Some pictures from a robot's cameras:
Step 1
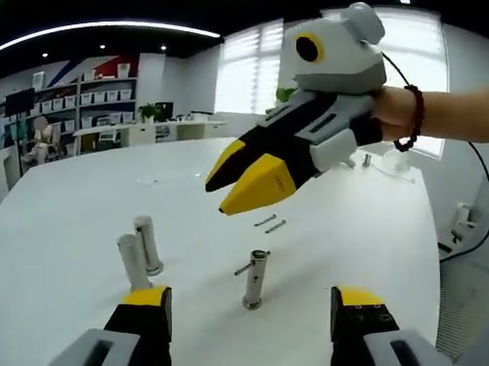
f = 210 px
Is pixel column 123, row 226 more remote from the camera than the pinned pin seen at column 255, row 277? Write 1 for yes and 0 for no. 1
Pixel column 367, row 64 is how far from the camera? 11.3 cm
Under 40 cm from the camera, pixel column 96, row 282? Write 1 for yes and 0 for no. 1
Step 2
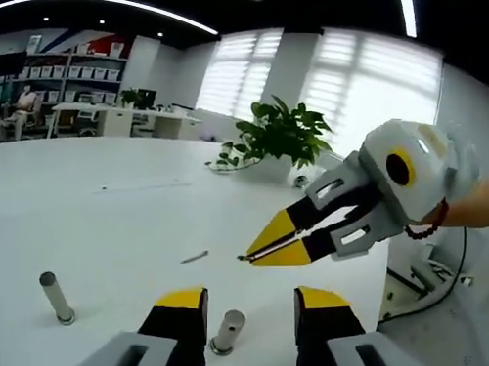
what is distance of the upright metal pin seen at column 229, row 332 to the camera 15.0 cm
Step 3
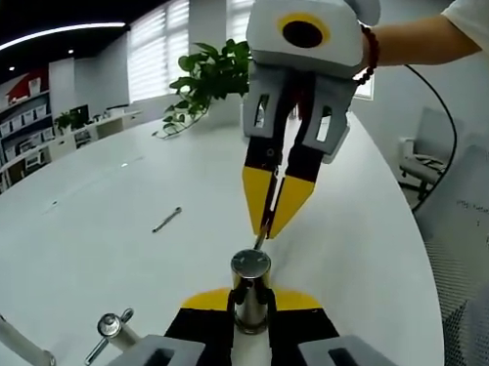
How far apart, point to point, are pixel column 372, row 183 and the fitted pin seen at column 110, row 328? 38.6 cm
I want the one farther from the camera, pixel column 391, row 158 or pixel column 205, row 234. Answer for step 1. Pixel column 391, row 158
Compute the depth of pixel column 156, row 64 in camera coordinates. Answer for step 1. 433.8 cm
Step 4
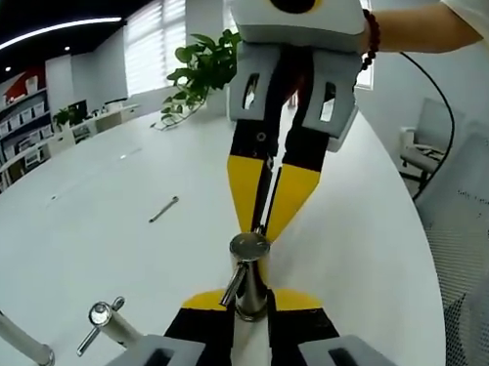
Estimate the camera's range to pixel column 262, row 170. 11.1 cm
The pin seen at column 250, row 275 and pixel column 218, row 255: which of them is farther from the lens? Pixel column 218, row 255
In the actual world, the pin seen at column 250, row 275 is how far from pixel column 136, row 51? 427.9 cm
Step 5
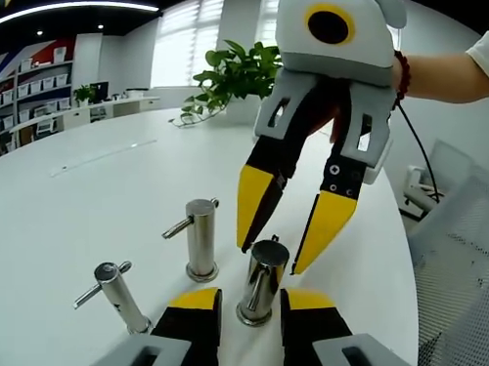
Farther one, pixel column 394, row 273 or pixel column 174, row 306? Pixel column 394, row 273
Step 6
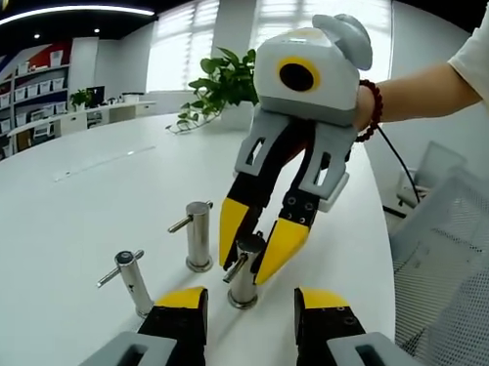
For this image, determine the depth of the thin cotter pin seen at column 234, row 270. 11.5 cm
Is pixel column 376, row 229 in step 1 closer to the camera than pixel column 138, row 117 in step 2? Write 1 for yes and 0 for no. 1
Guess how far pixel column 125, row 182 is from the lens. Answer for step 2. 47.4 cm
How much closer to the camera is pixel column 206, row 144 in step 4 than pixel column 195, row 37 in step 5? 228.0 cm
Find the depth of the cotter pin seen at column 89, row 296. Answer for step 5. 6.3 cm
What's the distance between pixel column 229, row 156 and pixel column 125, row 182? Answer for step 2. 41.7 cm
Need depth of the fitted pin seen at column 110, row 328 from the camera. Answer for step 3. 5.7 cm
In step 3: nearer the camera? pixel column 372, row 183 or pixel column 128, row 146 Pixel column 372, row 183
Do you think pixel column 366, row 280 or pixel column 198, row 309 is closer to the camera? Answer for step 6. Pixel column 198, row 309
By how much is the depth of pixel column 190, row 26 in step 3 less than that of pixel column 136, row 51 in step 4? 61.3 cm
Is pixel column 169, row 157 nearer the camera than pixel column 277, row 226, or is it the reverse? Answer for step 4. Pixel column 277, row 226
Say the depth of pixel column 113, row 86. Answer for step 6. 402.6 cm
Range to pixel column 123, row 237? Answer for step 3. 20.4 cm
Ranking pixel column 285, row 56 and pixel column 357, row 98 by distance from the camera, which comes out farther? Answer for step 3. Pixel column 357, row 98
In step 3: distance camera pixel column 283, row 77 13.4 cm
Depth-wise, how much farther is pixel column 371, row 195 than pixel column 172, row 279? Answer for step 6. 23.2 cm
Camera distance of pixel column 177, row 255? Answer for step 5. 16.9 cm
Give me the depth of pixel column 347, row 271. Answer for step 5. 16.8 cm
